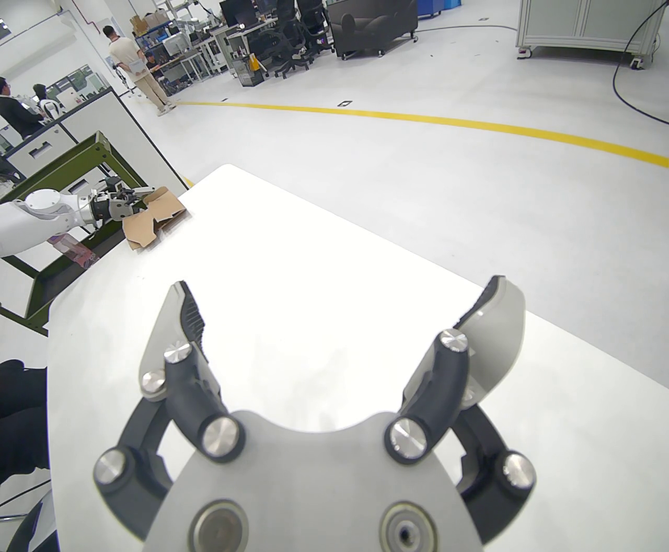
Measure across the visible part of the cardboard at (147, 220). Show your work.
Actual span ≈ 15.1 cm
Edges: (127, 240), (174, 195)
Span in the image = √((174 − 127)² + (240 − 195)²) = 65 px
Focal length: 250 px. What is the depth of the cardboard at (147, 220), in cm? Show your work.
Depth = focal length × actual span / span in the image = 250 × 15.1 / 65 = 58.1 cm
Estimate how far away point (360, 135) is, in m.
1.900
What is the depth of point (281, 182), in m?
1.771
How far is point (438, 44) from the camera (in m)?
2.878
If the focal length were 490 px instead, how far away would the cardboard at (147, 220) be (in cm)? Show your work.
Depth = focal length × actual span / span in the image = 490 × 15.1 / 65 = 113.8 cm
